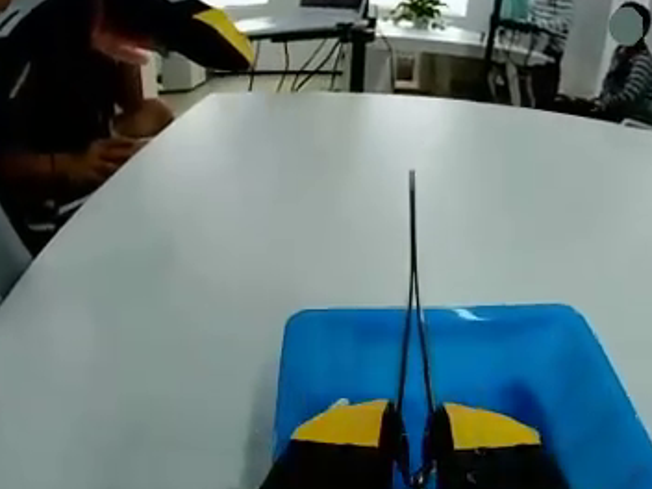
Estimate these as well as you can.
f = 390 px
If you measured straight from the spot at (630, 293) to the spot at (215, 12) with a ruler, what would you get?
32.8 centimetres
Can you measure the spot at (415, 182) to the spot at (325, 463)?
31.3 centimetres
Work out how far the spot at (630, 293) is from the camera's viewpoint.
21.4 centimetres
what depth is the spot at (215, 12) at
18.6 centimetres
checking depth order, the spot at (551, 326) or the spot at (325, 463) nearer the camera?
The spot at (325, 463)
